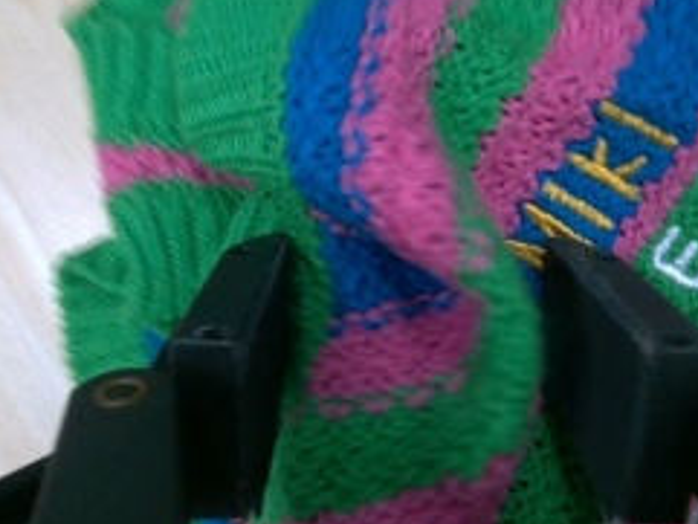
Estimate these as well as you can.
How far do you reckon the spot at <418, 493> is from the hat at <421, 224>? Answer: Looks like 3.6 cm.
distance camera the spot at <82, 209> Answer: I'd estimate 14.0 cm.
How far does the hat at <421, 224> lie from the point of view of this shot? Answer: The hat at <421, 224> sits about 8.6 cm away.
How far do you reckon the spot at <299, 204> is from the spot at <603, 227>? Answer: Roughly 4.7 cm.
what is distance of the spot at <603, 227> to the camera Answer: About 9.7 cm.
